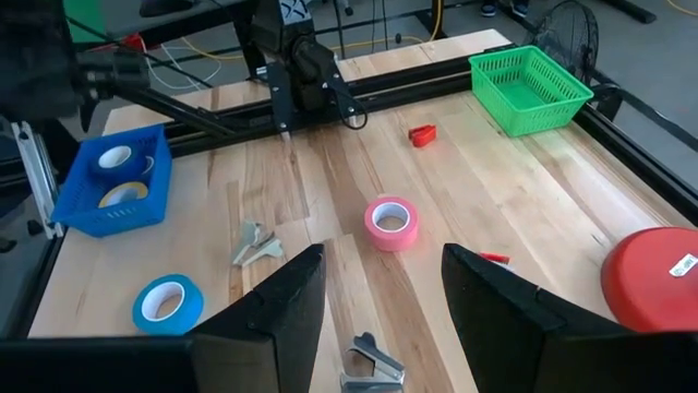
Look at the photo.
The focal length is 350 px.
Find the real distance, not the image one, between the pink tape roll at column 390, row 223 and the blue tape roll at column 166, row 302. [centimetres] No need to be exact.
27 centimeters
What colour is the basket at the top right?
Bright green
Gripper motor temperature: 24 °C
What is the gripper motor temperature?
The gripper motor temperature is 24 °C.
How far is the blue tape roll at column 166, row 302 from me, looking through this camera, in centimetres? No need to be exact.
38 centimeters
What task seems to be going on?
Sorting small items into baskets
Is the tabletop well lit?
Yes, fairly evenly lit
